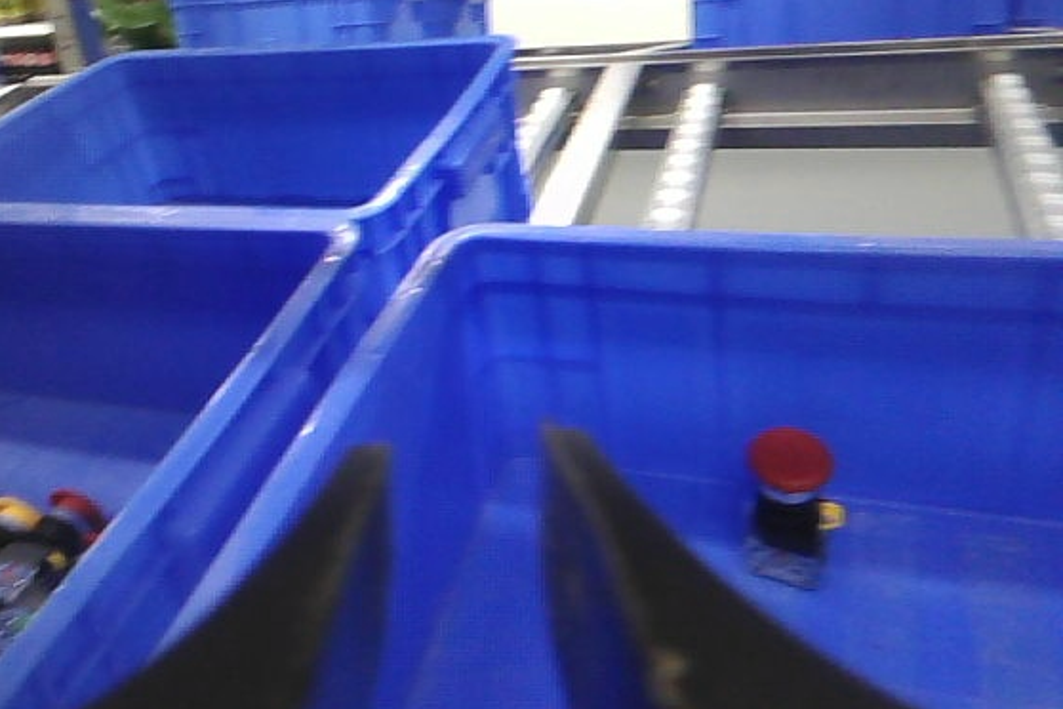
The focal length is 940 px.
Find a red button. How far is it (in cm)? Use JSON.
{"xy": [789, 460], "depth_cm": 44.7}
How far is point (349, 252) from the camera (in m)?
0.512
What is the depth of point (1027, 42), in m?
1.005
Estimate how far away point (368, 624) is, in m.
0.099
